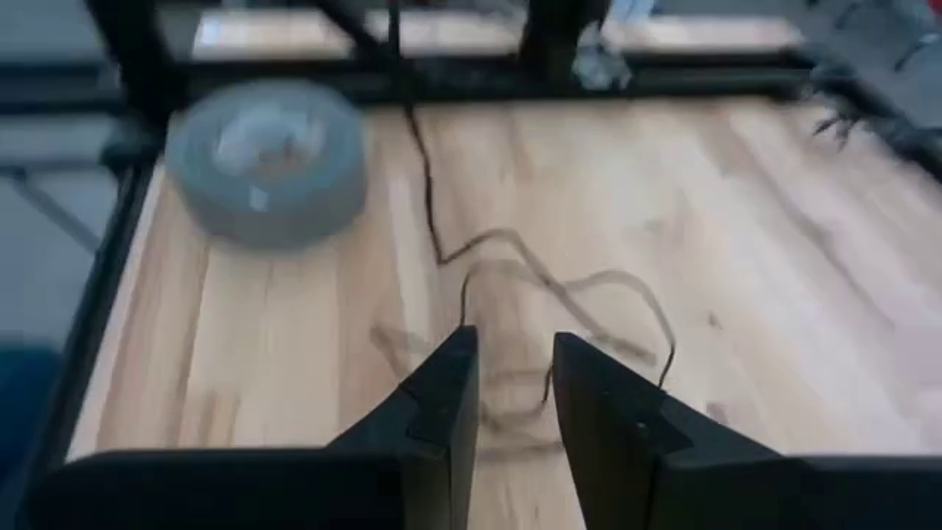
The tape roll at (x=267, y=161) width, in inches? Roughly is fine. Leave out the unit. 5
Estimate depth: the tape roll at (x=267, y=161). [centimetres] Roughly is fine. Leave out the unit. 39
